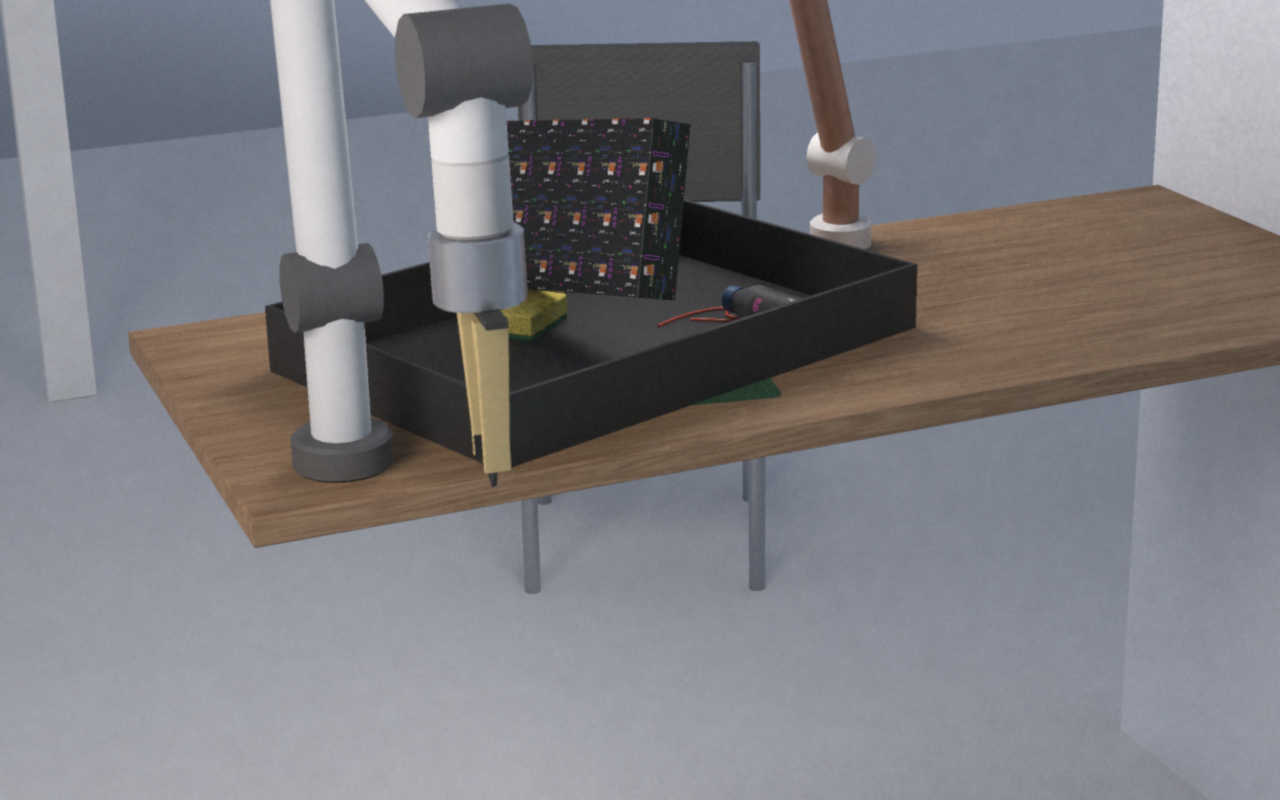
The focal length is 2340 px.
Along the camera's viewing axis, the sponge near (536, 315) is 2.61 m out.
Relative to the camera, the box near (600, 203) sits at a depth of 2.52 m.
Of the two, point (808, 204) and point (588, 171), the one nearest the camera is point (588, 171).
Point (218, 659) appears at a camera distance of 3.76 m.
Weighing point (487, 125) against point (317, 222) for camera distance, the nearer is point (487, 125).
The picture puts point (244, 309) at a depth of 5.42 m.
Measured from the camera, point (984, 494) is 4.32 m away.
